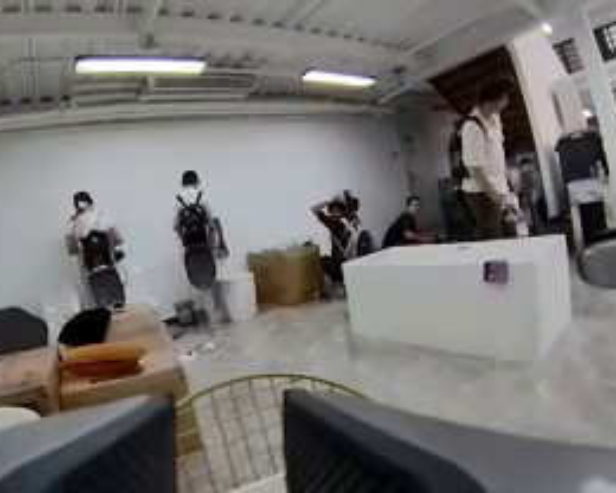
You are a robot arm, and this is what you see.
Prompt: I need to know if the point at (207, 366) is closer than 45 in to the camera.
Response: No

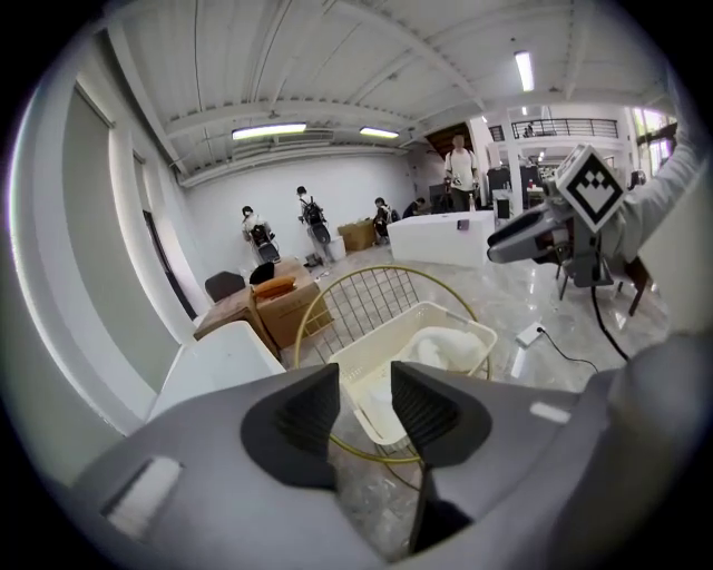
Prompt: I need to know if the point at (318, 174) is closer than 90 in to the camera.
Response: No

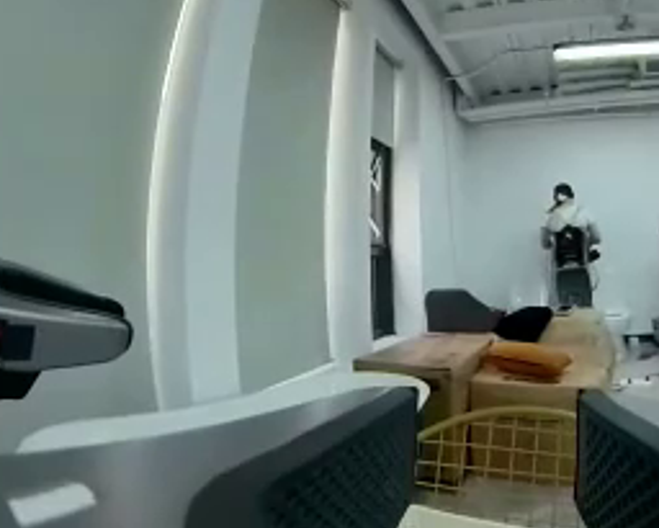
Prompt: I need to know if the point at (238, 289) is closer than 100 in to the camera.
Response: Yes

